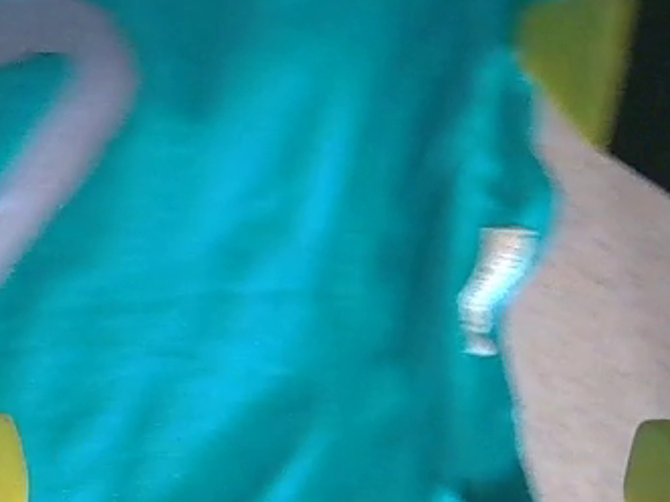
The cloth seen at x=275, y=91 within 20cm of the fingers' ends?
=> Yep
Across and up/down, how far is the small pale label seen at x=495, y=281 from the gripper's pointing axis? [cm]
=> right by 4.9 and down by 5.8
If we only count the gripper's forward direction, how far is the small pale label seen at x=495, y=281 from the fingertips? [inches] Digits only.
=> 4.7
